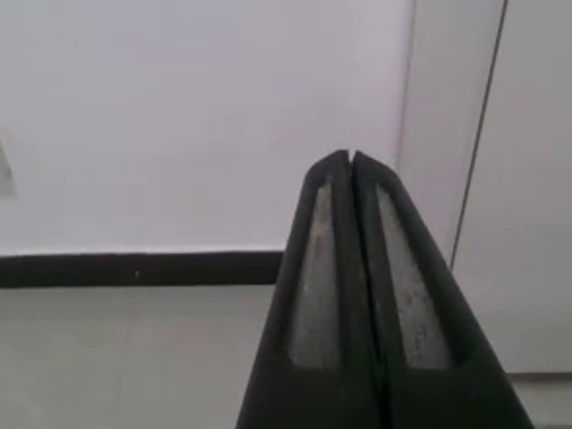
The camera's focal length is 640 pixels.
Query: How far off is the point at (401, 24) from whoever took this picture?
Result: 639 mm
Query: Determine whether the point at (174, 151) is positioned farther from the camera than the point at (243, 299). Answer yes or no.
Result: no
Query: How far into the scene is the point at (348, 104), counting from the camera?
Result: 698 mm
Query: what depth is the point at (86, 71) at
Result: 666 mm
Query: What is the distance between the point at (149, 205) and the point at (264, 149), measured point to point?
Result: 165 mm
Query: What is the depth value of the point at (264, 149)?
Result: 736 mm
